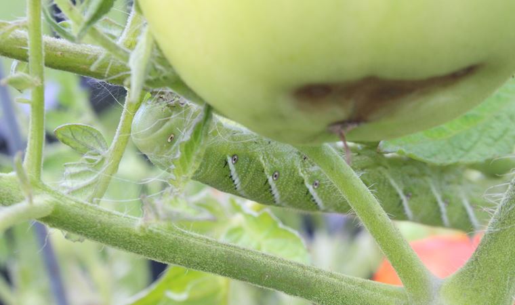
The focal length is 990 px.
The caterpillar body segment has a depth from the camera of 204 millimeters.
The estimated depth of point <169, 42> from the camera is 125 millimeters.
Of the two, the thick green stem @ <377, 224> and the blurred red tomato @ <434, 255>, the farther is the blurred red tomato.
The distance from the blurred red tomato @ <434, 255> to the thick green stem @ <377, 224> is 88 millimeters.
